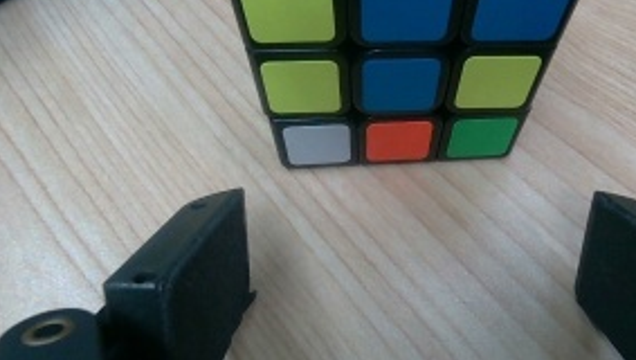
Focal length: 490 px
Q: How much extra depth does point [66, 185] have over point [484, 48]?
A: My estimate is 38 mm.
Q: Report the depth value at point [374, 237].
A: It's roughly 108 mm from the lens.
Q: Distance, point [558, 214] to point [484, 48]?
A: They're about 46 mm apart.
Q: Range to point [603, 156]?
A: 114 mm from the camera.
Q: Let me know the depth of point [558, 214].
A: I'd estimate 107 mm.
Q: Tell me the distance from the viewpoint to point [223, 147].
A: Around 125 mm.
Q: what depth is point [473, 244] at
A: 105 mm.
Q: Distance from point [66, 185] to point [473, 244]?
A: ~97 mm
